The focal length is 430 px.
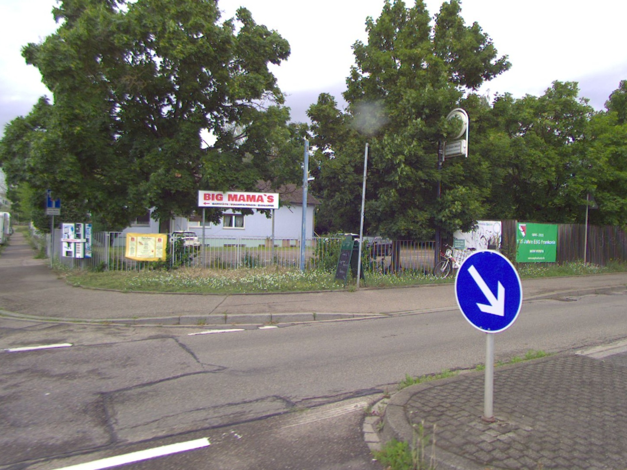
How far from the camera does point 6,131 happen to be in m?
13.1

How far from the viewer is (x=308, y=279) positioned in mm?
10619

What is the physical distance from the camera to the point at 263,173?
620 inches

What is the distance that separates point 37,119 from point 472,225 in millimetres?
15373

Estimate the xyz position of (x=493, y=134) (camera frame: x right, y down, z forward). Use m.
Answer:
(5.78, -3.11, 13.66)

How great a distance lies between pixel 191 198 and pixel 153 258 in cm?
292

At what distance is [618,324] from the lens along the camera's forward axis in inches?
288

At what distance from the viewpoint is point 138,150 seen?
14014 millimetres

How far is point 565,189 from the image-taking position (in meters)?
17.3

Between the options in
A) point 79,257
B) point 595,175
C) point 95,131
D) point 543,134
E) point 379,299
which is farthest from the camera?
point 543,134

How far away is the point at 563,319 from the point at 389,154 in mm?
6946

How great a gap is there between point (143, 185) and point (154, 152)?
3.27ft

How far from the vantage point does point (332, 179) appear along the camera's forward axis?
16.8 m

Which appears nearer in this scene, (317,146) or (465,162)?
(465,162)

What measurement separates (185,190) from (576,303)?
41.7 feet

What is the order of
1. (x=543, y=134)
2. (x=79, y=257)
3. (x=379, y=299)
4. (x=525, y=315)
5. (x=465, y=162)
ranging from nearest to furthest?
1. (x=525, y=315)
2. (x=379, y=299)
3. (x=79, y=257)
4. (x=465, y=162)
5. (x=543, y=134)

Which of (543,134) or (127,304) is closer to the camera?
(127,304)

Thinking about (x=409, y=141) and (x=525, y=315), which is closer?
(x=525, y=315)

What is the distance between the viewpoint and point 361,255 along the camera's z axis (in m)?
13.0

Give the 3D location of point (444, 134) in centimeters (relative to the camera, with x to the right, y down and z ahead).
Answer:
(410, -300, 1331)

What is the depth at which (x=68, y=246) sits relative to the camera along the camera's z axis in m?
13.3

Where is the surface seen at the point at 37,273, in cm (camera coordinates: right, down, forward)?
(-798, 107, 1260)

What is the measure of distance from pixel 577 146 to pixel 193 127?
52.0 ft
